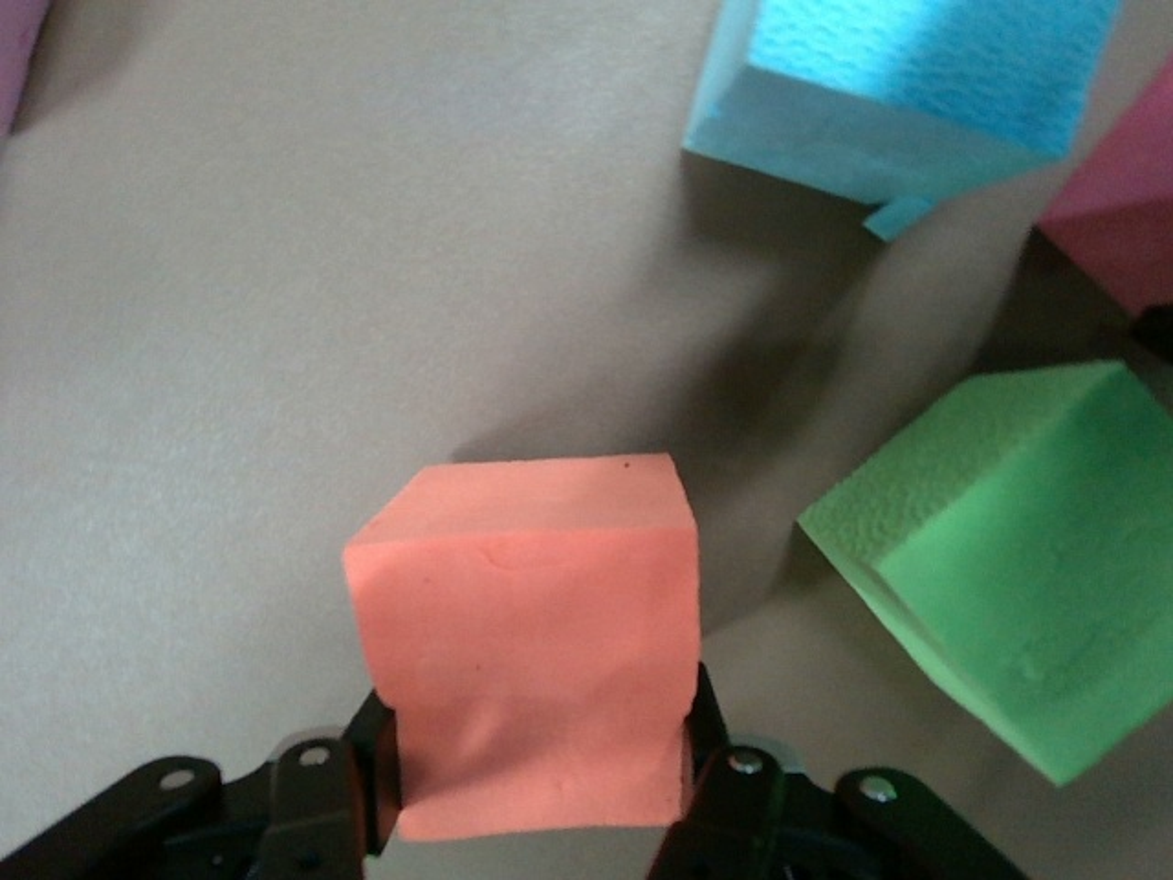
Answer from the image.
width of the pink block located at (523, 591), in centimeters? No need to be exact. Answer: My estimate is 6 centimeters.
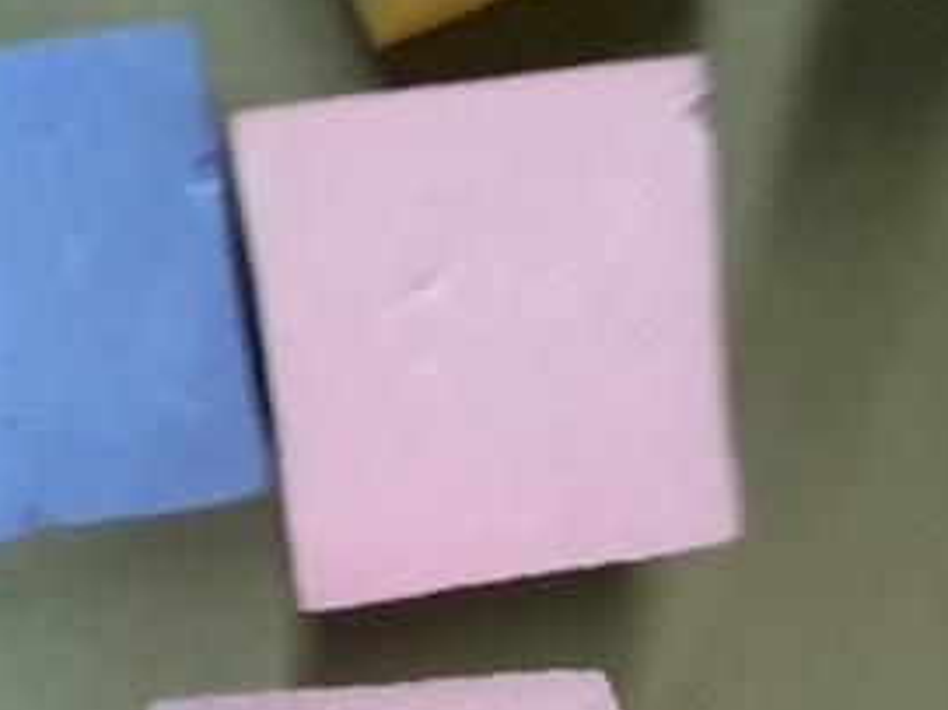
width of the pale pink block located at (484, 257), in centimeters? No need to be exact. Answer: My estimate is 6 centimeters.
